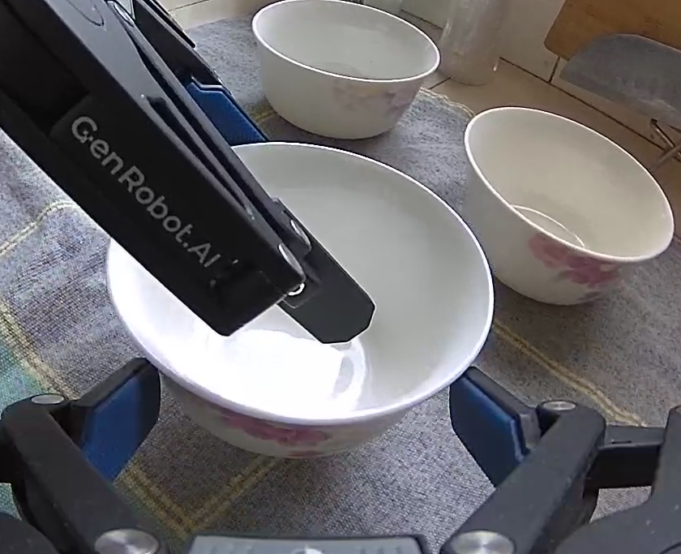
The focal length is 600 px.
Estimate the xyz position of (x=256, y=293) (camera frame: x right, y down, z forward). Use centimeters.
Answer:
(-1.5, 0.3, 10.9)

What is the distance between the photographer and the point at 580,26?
1.185 feet

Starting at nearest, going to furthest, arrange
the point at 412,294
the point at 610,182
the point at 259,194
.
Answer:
the point at 259,194 → the point at 412,294 → the point at 610,182

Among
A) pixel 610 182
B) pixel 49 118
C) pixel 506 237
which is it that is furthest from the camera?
pixel 610 182

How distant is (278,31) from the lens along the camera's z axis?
13.51 inches

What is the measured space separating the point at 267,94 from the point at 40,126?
26.2 centimetres

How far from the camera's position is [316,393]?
0.173m

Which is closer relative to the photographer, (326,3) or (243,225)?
(243,225)

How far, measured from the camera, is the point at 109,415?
0.112 m

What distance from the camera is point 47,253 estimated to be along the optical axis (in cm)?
23.4

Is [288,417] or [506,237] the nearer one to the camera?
[288,417]

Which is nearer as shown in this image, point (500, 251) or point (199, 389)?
point (199, 389)

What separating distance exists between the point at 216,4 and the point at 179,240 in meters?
0.423

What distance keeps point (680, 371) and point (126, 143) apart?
277 millimetres

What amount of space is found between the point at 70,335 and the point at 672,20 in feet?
1.268

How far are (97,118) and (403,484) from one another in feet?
0.542

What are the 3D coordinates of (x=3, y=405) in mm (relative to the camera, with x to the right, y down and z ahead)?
(-117, 47, 186)

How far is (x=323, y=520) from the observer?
0.623ft

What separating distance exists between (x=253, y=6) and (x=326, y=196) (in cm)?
34.1

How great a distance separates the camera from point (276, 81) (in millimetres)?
311

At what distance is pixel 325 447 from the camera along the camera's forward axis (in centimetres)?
14.0

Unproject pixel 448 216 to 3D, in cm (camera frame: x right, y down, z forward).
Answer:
(3.3, -1.8, 18.2)

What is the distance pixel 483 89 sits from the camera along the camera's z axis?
436mm
